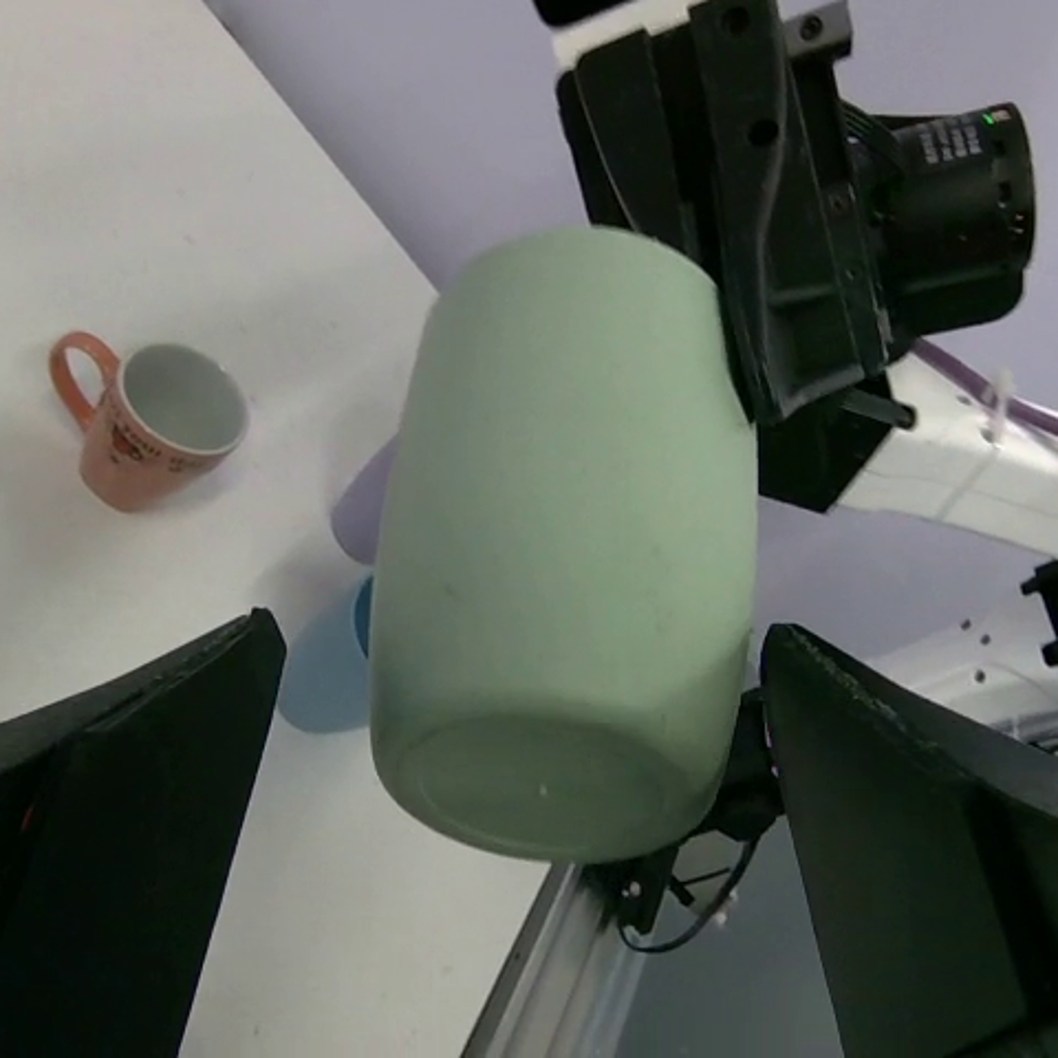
**Working left-to-right across the frame, which of the mug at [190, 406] and the pale green cup at [567, 563] gets handled last, the mug or the pale green cup at [567, 563]?**
the pale green cup

**Suppose you skip the pale green cup at [567, 563] except when it is nearer the camera than the blue cup at [322, 699]. Do you skip the pale green cup at [567, 563]?**
no

**If this shot were printed on clear film and looked at from the back, would the pale green cup at [567, 563] appear on the left or right of the blue cup at [322, 699]?**
left

**Switching sharp focus from the mug to the pale green cup at [567, 563], should the focus distance move nearer or farther?**
nearer

**Which vertical line of a 3x3 composition grid lies farther from the mug: left or right?**
right

**To hold on to the blue cup at [322, 699] with a single half-width crop, which side should I cut away, left or right?**
right

